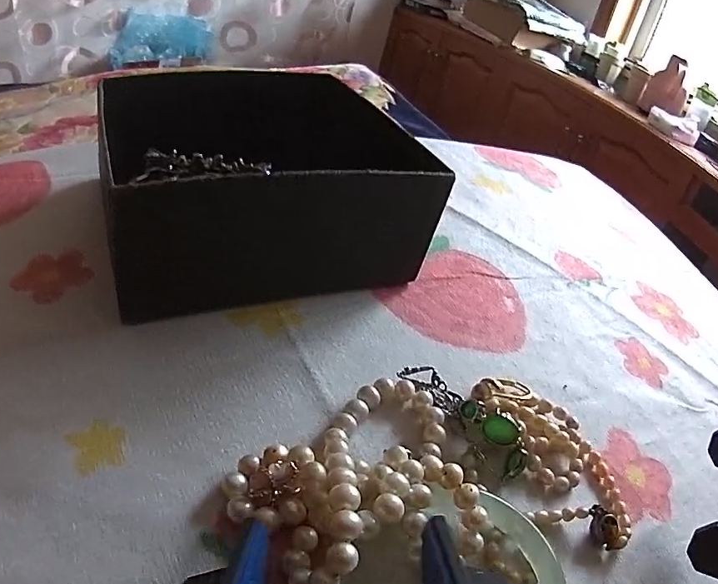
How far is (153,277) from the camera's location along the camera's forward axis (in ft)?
0.536

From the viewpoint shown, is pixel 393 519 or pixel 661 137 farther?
pixel 661 137

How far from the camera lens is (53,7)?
1429 mm

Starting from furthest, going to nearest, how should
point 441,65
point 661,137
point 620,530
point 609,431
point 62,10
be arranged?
1. point 441,65
2. point 62,10
3. point 661,137
4. point 609,431
5. point 620,530

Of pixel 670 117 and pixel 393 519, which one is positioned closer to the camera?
pixel 393 519

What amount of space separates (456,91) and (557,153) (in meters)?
0.543

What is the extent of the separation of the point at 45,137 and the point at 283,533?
106.3 cm

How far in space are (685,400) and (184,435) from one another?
235mm

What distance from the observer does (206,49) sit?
1800mm

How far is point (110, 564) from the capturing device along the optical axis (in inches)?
4.18

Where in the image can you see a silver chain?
(198, 164)

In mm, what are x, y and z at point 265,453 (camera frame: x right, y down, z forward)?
(-26, 45, 136)

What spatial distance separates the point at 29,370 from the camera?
146mm

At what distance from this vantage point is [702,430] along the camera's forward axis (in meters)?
0.208

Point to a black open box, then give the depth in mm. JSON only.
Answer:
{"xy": [265, 204], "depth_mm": 166}

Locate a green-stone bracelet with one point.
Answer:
(490, 431)

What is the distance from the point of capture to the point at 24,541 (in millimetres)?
103

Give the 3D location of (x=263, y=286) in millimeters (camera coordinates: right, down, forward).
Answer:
(-35, -3, 190)

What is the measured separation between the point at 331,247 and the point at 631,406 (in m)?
0.149

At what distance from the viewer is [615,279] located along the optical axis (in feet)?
0.972
